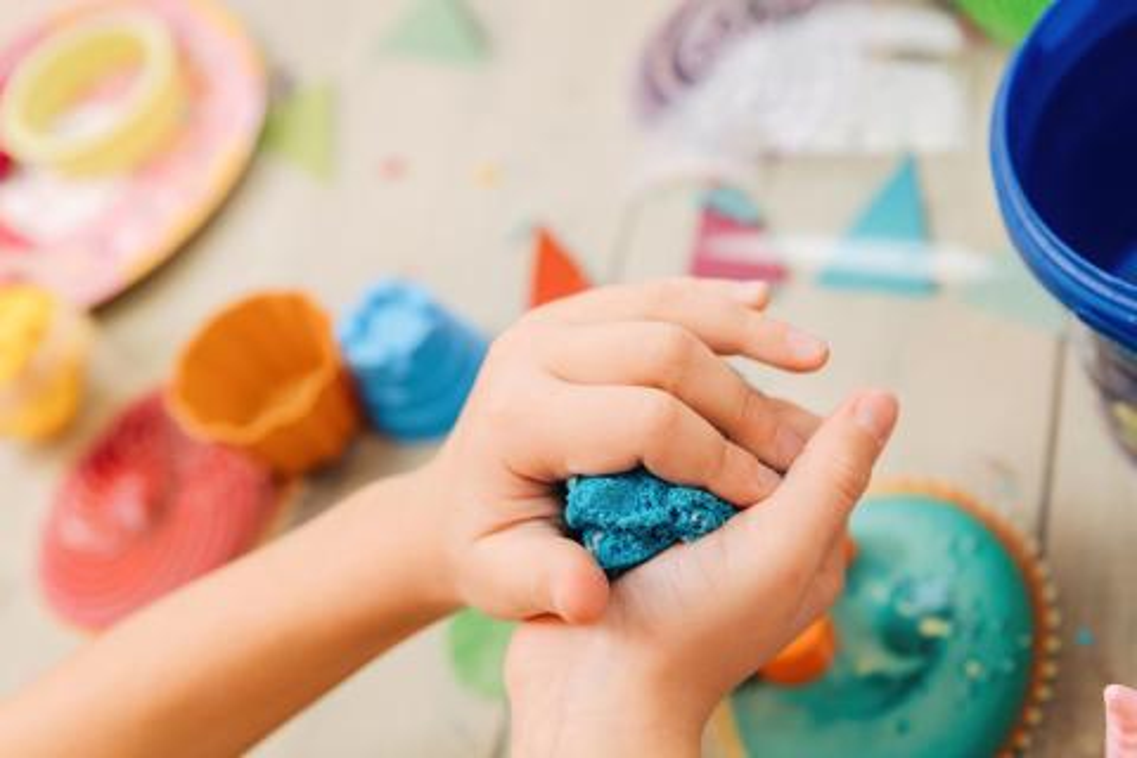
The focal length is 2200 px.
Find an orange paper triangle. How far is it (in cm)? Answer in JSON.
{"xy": [555, 271], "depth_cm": 81.7}
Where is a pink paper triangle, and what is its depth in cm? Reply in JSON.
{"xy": [735, 264], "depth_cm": 80.3}
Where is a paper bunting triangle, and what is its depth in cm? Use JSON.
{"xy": [887, 242], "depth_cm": 79.0}
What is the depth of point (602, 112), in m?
0.861
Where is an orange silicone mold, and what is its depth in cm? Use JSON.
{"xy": [268, 382], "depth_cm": 82.5}
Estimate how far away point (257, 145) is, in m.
0.906
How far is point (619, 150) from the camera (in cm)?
84.9
